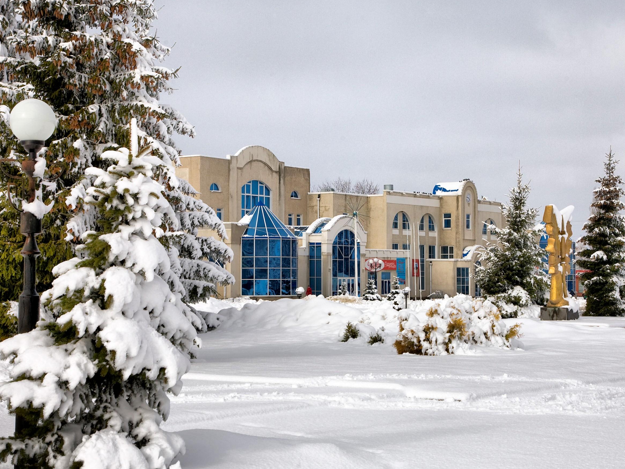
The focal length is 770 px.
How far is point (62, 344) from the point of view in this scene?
5.62 m

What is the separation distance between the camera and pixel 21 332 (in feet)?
24.8

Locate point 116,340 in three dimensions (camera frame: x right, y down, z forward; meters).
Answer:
(-1.34, 0.73, 5.40)

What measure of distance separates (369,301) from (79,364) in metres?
36.0

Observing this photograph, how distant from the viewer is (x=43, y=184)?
49.9ft

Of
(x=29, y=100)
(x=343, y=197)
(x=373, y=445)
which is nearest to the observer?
(x=373, y=445)

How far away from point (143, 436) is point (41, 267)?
9.98 metres

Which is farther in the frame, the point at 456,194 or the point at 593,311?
the point at 456,194

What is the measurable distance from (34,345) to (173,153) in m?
13.4

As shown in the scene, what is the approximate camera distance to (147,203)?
5.86 m

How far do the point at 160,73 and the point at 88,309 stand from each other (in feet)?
38.9

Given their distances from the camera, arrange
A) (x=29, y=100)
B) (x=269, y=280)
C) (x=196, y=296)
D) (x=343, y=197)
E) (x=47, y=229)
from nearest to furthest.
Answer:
(x=29, y=100) < (x=47, y=229) < (x=196, y=296) < (x=269, y=280) < (x=343, y=197)

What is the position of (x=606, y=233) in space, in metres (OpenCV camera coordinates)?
(14.11, -0.02, 36.08)

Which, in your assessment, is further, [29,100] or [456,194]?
[456,194]

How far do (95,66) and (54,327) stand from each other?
11289 mm

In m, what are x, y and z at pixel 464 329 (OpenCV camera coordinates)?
(3.20, 2.00, 16.08)

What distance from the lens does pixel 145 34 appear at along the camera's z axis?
1941cm

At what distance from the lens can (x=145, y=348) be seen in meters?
5.54

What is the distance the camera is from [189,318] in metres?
8.51

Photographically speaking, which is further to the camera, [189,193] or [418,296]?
[418,296]

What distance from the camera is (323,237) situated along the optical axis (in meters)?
56.7

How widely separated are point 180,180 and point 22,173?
639cm

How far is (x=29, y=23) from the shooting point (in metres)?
17.1
